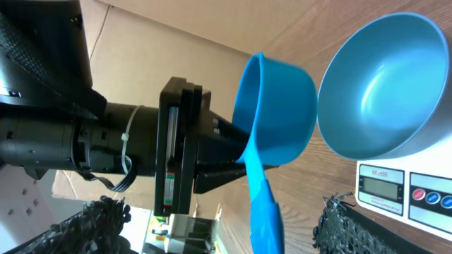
<question>Horizontally in the image, which side of the TARE button at (x=433, y=197) is the gripper on?</question>
<answer>Left.</answer>
<question>What displacement of the scale at (x=404, y=184), in camera-frame left/right, up/down and forward/back, would make it coincide with the TARE button at (x=433, y=197)? Report lengths in cm. A rough figure will do.</question>
<answer>1 centimetre to the right, 1 centimetre down and 3 centimetres back.</answer>
<question>Horizontally, is the display at (x=382, y=188) on the left of the gripper?</question>
<answer>No.</answer>
<question>Would the fingertips stop short of being level with the display at (x=382, y=188) if the gripper moved 7 centimetres the way it points?</question>
<answer>Yes.</answer>
